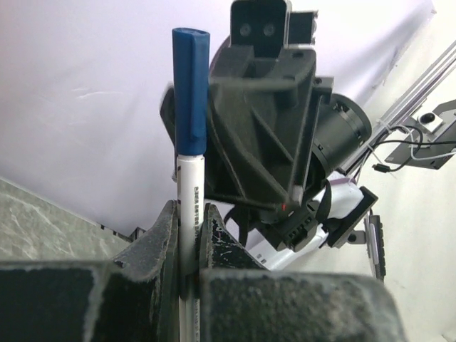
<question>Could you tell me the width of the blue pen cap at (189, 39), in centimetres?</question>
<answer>1.0cm</answer>
